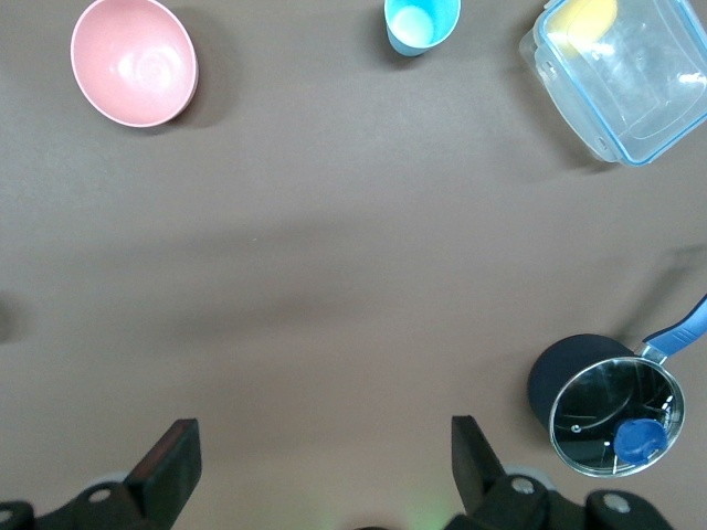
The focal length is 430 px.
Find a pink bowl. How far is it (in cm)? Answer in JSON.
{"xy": [135, 62], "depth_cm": 49.8}
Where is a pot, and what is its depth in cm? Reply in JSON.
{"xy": [601, 404], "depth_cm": 59.0}
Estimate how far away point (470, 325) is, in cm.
59.3
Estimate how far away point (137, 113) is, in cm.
49.6
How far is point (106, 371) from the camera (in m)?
0.606
